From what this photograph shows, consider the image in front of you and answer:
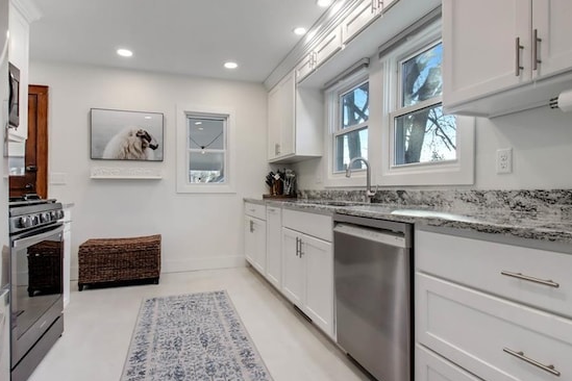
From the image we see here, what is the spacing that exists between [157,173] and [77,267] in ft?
4.64

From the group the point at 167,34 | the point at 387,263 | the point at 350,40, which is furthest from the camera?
the point at 167,34

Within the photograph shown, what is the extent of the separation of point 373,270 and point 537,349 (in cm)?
71

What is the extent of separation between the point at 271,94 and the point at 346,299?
3120 millimetres

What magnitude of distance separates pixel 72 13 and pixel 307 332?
3210 mm

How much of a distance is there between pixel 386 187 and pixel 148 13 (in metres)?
2.43

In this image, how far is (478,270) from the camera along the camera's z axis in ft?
3.66

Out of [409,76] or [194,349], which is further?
[409,76]

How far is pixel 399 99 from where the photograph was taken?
2.51 meters

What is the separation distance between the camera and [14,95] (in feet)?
6.97

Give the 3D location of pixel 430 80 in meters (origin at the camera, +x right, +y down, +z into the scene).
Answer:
(1.01, -0.77, 2.25)

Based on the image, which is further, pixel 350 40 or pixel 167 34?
pixel 167 34

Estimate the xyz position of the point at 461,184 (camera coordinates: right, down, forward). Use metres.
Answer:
(1.02, -0.03, 1.89)

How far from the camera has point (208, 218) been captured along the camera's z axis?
13.5ft

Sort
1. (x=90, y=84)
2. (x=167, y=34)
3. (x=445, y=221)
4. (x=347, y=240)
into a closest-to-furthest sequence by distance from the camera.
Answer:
(x=445, y=221)
(x=347, y=240)
(x=167, y=34)
(x=90, y=84)

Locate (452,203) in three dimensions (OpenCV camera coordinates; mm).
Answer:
(992, 77, 1932)

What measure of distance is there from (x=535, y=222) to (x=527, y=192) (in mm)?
526

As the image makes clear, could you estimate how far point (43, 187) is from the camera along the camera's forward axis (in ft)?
11.2

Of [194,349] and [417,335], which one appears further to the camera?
[194,349]

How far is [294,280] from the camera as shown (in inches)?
102

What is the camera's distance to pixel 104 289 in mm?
3236

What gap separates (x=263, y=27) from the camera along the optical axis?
2850 mm

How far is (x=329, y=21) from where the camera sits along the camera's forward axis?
2.63 m
